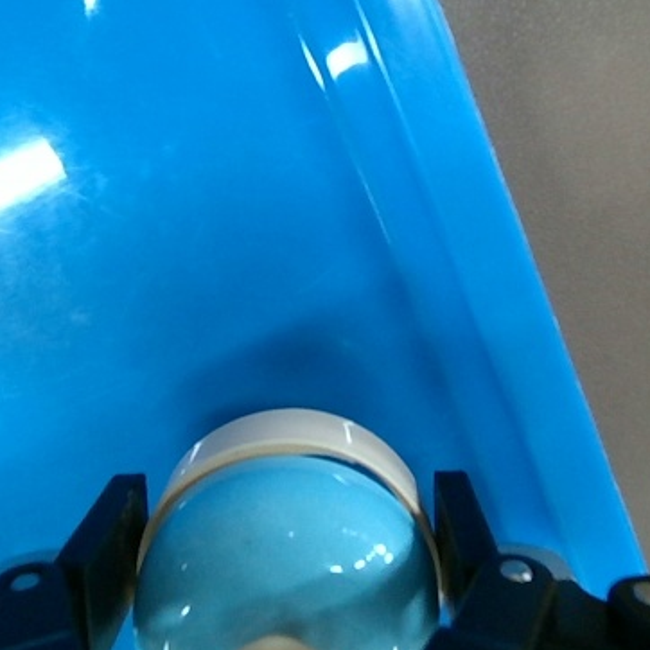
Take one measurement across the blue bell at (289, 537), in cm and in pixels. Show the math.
Actual size ≈ 4.3 cm
Opposite edges: (289, 410), (289, 636)
Apparent size = 636 - 410 = 226 px
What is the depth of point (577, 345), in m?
0.166
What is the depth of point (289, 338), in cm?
16.3
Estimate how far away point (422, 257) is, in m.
0.148
